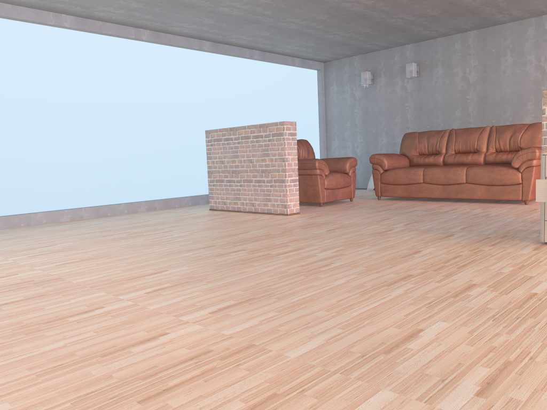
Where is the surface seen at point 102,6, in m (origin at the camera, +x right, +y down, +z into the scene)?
(-1.95, -2.28, 5.42)

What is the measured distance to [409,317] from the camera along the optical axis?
1.87m

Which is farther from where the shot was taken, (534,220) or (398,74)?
(398,74)

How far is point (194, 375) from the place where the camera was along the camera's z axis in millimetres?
1447

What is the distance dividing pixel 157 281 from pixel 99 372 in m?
1.13

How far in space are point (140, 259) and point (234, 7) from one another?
3684 millimetres

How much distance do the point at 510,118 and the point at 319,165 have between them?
125 inches

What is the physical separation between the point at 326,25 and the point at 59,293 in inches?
214

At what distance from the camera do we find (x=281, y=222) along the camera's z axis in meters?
4.83

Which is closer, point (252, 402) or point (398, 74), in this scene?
point (252, 402)

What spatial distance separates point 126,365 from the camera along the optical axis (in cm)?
154

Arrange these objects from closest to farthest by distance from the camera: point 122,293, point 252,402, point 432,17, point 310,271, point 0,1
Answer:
point 252,402 < point 122,293 < point 310,271 < point 0,1 < point 432,17

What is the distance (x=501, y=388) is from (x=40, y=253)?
338 centimetres

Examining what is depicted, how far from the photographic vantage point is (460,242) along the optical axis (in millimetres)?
3375

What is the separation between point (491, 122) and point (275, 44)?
11.7ft

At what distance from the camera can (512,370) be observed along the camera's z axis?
1.39 m

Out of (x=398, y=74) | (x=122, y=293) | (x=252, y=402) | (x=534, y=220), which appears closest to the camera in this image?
(x=252, y=402)

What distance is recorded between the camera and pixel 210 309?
2.09 meters

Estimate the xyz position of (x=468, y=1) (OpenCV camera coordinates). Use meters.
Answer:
(2.39, -2.50, 5.82)

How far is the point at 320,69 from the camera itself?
362 inches

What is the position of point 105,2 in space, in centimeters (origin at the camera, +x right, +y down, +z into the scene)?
(-189, -227, 532)

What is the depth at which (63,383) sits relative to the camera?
1.43 metres
